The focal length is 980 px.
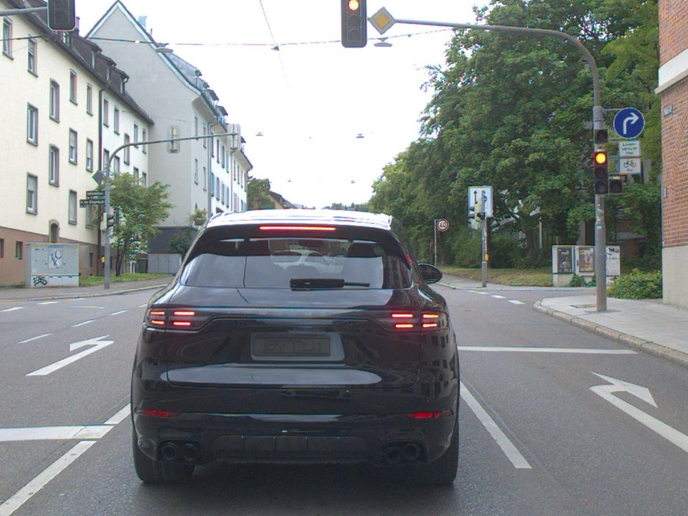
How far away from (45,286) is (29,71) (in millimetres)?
9705

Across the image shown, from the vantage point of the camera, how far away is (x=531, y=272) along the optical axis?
43247mm

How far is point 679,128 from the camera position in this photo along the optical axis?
61.9ft

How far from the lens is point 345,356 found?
528 cm

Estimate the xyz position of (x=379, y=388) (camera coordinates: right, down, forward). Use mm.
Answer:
(196, 679, 5344)

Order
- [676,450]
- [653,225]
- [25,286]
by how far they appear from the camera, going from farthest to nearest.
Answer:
[653,225] → [25,286] → [676,450]

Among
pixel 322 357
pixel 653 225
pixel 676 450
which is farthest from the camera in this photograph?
pixel 653 225

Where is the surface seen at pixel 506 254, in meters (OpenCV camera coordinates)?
(10.16, -0.23, 60.80)

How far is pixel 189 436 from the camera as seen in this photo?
536 cm

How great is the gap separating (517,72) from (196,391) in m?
39.9

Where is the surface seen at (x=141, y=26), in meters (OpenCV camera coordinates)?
(-14.33, -15.64, 69.01)

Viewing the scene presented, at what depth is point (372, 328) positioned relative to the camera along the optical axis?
17.6 feet

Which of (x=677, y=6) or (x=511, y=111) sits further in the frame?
(x=511, y=111)

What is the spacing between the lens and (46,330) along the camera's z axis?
1783 cm

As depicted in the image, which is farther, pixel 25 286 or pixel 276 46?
pixel 25 286

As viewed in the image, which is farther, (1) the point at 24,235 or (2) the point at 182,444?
(1) the point at 24,235

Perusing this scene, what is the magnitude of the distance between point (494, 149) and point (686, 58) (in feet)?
83.0

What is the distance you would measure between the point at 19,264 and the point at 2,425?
1360 inches

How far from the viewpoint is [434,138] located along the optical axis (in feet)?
179

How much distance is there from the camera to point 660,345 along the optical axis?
13.5 metres

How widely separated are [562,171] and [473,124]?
5.74m

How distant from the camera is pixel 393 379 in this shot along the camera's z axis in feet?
17.8

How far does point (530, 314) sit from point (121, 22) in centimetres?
5490
